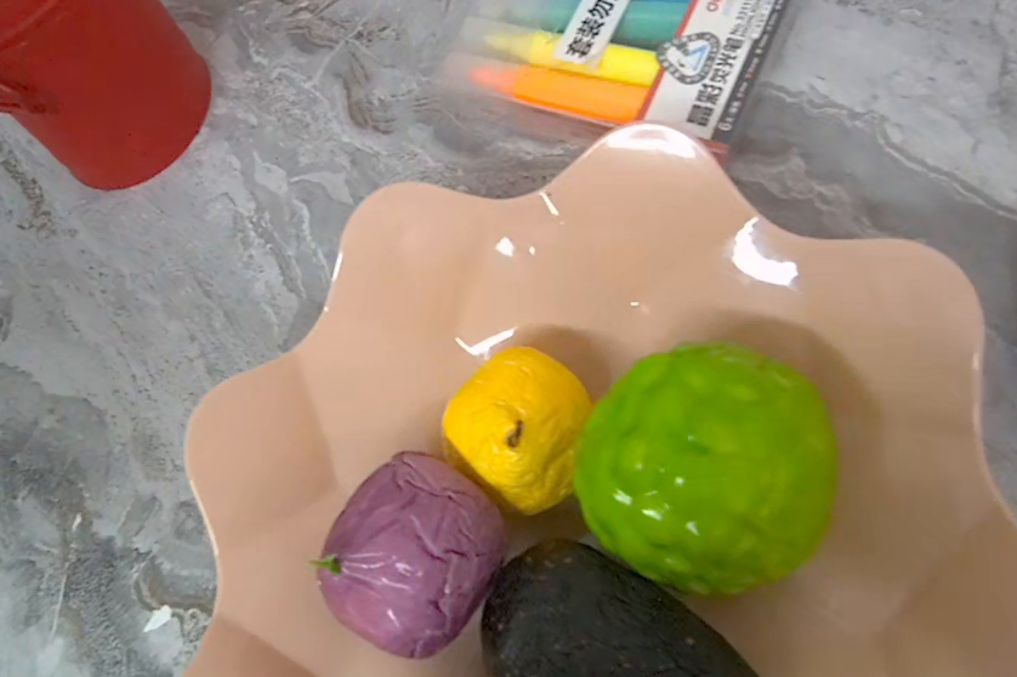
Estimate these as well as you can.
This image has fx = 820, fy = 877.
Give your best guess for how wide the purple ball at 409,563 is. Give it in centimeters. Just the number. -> 4.8
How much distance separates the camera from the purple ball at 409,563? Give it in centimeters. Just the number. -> 23.5
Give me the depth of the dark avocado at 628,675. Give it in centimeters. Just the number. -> 21.9
